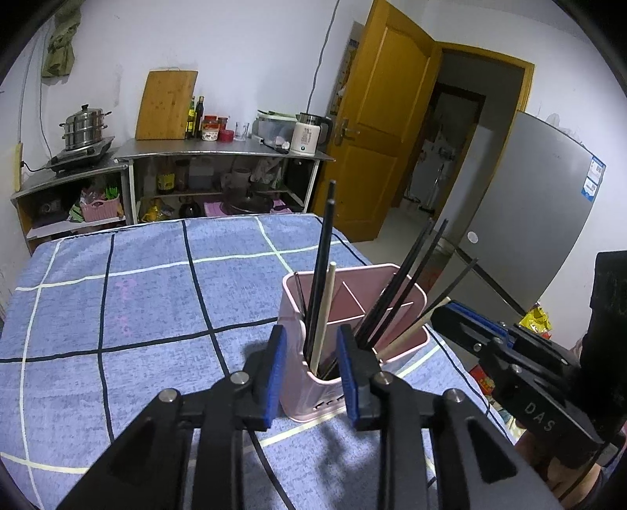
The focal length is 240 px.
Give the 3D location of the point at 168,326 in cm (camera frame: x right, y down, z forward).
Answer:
(-18.9, 7.7, 27.7)

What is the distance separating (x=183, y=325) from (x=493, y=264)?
1143 mm

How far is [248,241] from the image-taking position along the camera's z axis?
479mm

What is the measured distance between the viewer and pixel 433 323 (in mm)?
141

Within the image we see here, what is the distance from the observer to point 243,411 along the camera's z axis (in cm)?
6.4

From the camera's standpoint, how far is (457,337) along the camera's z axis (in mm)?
123

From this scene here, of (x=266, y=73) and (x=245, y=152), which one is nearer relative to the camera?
(x=245, y=152)

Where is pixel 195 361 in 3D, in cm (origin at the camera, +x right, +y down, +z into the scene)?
(-13.9, 11.2, 25.4)

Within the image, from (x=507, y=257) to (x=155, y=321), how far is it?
1.19m

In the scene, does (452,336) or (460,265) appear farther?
(460,265)

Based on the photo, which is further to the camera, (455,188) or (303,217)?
(455,188)

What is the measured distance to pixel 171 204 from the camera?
133.0 cm

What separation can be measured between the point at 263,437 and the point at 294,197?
1.49 meters

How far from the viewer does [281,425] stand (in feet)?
0.73

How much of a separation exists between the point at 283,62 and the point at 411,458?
177.0cm

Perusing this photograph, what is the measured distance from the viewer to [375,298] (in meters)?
0.29

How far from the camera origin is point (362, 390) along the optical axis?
0.07 metres

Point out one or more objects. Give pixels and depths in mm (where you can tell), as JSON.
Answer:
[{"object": "divided utensil holder", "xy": [352, 314]}, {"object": "blue checked tablecloth", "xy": [117, 306], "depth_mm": 269}]
